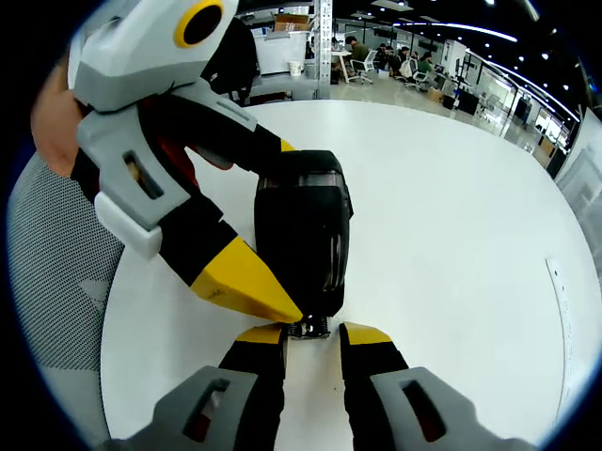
Q1. How far does the point at (159, 211) lie from the point of view of this shot? [cm]
A1. 5 cm

Q2. For this image, is the point at (385, 107) less than 20 cm away from the camera? (yes/no)
A2. No

Q3. Not the pixel distance, the real one: how far is the point at (159, 211) from the point at (303, 79)? [cm]
A3. 97 cm

Q4. How far off is the point at (388, 275) from whoever took this picture? [cm]
A4. 14 cm

Q5. Is the camera closer to the point at (303, 79) than to the point at (475, 289)? (yes/no)
A5. No

Q6. Please tell me the depth of the point at (182, 375) as seen from the camera. [cm]
A6. 10 cm

